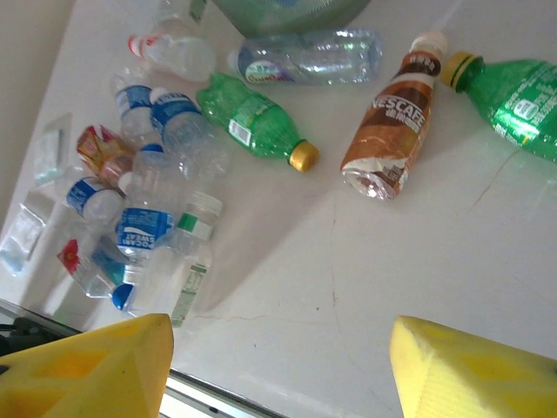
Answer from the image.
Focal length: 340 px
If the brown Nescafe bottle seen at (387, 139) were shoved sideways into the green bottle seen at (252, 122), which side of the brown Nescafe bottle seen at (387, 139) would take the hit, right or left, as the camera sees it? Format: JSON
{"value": "left"}
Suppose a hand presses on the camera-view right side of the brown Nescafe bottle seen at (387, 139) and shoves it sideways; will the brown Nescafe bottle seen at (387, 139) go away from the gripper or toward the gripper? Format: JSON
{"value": "toward the gripper"}
